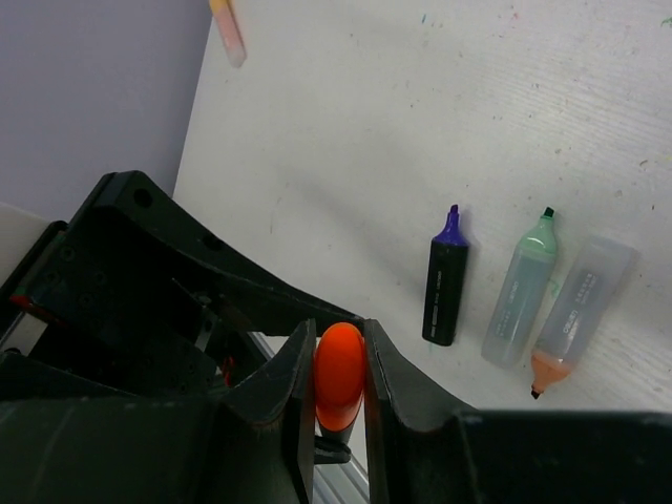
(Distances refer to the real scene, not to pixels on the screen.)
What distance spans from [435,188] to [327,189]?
11.9cm

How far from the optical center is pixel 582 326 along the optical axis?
0.225m

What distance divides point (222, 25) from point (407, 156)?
0.339 m

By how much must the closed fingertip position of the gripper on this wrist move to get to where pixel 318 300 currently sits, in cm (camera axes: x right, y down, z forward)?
(-1.0, 0.1, 3.6)

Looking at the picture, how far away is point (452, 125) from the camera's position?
0.293 m

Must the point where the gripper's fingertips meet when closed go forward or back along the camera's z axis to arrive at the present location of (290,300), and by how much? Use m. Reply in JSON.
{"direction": "forward", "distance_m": 0.030}

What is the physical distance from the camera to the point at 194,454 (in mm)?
31

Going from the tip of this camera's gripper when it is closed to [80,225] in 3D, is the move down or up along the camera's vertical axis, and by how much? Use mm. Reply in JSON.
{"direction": "up", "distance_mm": 30}

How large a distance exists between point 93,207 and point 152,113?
525 mm

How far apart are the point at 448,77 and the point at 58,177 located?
1.813 feet

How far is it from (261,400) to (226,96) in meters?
0.520

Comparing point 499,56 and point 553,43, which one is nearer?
point 553,43

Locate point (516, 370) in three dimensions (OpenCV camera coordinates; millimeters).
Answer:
(111, 72, 265)

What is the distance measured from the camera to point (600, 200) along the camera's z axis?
0.748ft

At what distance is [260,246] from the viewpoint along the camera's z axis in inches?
18.48

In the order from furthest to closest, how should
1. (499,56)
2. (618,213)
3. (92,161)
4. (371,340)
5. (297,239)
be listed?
(92,161)
(297,239)
(499,56)
(618,213)
(371,340)

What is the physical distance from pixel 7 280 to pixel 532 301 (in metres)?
0.251

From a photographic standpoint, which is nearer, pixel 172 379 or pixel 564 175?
pixel 172 379

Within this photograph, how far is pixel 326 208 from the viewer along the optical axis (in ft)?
1.280

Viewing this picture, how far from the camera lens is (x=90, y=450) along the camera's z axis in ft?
0.102

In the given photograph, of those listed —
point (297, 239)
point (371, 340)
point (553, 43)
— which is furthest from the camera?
point (297, 239)

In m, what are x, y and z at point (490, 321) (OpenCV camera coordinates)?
(0.098, 0.042, 0.276)

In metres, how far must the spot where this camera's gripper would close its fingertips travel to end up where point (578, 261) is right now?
0.153

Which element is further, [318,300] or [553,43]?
[553,43]

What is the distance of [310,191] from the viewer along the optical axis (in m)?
0.407

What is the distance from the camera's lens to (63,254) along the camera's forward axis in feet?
0.466

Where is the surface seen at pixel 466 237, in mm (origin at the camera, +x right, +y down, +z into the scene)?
(85, -15, 287)
